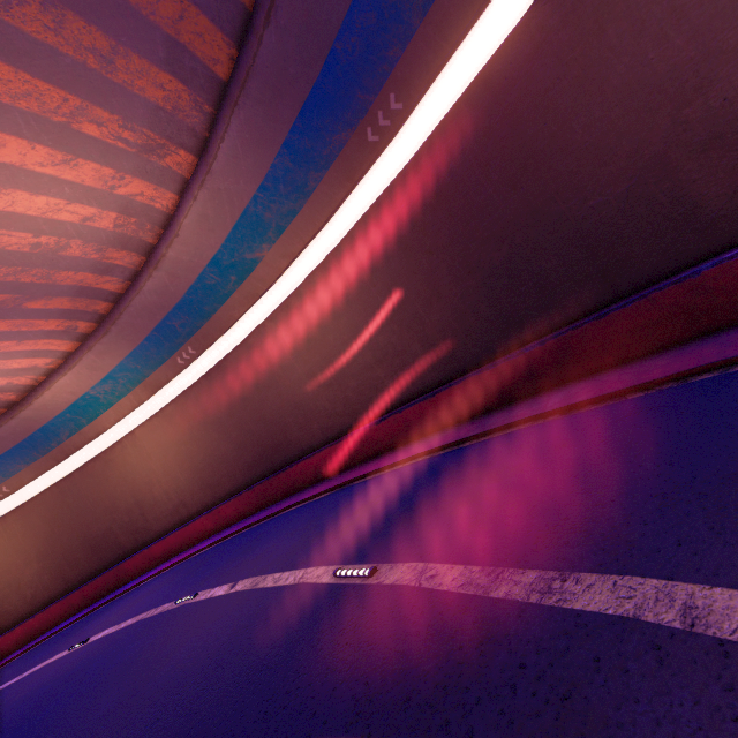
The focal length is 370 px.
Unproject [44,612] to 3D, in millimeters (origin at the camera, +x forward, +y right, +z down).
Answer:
(22422, -19724, 14819)

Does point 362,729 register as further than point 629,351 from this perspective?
No

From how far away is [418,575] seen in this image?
5.53 m

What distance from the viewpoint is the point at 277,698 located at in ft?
15.6

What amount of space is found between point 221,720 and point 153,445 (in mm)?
19512

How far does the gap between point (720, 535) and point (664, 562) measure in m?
0.53

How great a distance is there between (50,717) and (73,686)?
1.33m

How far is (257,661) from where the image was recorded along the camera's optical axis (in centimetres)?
587

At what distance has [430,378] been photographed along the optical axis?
13039 mm

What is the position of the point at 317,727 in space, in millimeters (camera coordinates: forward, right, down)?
(3949, -549, 3832)

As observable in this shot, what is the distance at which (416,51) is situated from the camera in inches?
352

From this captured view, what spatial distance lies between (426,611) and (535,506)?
217 centimetres

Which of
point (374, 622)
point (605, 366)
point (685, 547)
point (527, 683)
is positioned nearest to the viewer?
point (527, 683)

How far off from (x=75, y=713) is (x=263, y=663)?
6.28m

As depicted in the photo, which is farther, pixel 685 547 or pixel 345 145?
pixel 345 145

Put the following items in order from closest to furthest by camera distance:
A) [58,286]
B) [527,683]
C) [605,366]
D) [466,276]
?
[527,683] < [605,366] < [466,276] < [58,286]

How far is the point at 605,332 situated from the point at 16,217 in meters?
16.0

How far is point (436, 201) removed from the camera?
35.1ft

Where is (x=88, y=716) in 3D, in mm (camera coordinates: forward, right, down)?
(7625, -5802, 7184)

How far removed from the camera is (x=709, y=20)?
608 cm

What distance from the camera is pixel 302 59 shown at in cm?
927

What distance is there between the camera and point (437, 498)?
7801 mm

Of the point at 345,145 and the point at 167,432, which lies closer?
the point at 345,145
